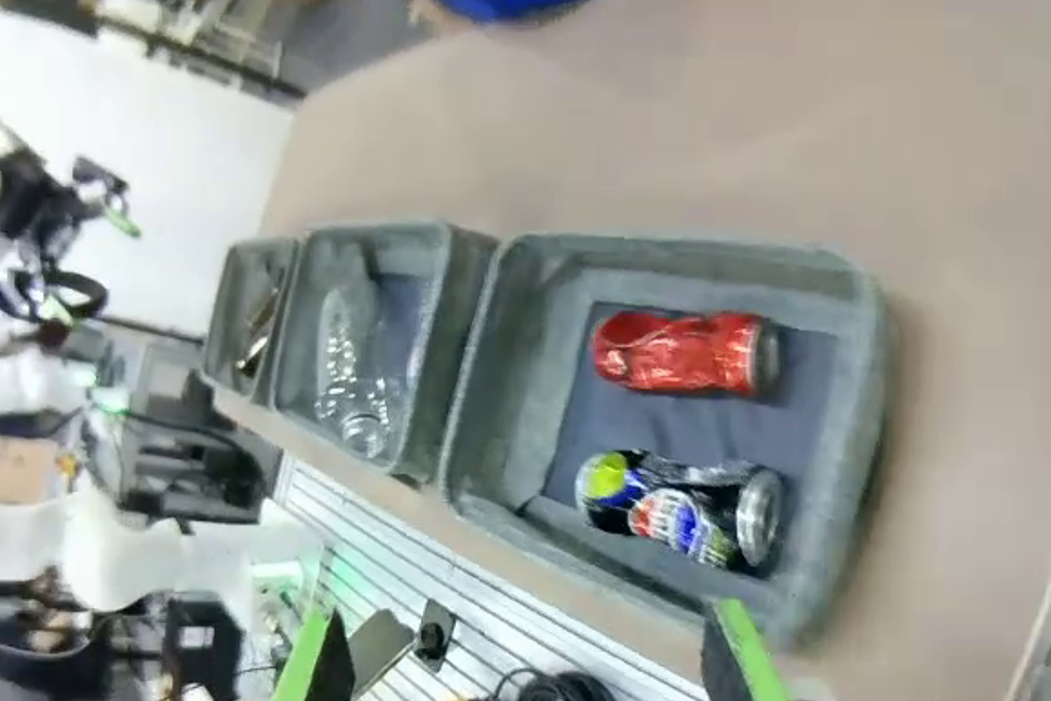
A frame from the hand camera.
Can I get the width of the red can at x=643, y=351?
~4.7 cm

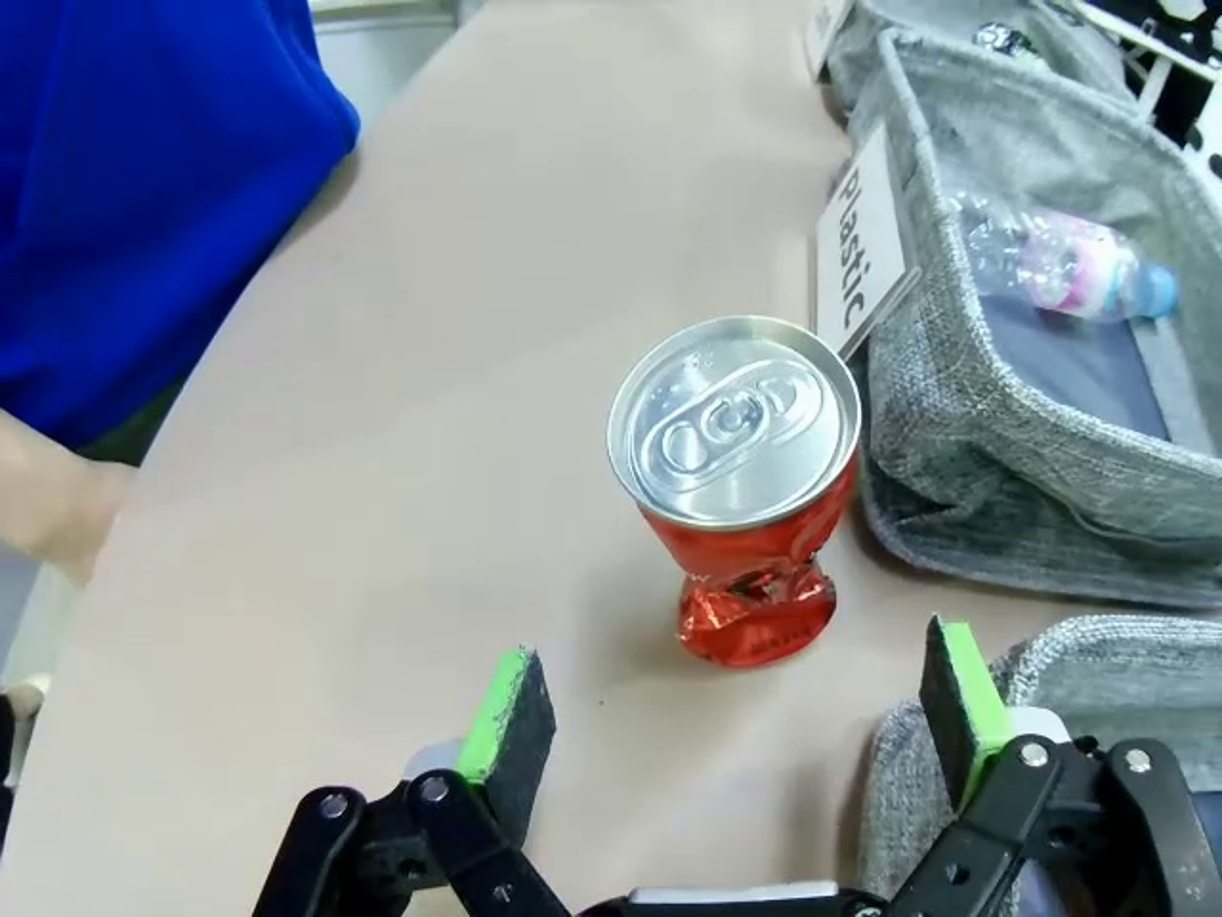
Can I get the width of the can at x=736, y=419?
~4.3 cm

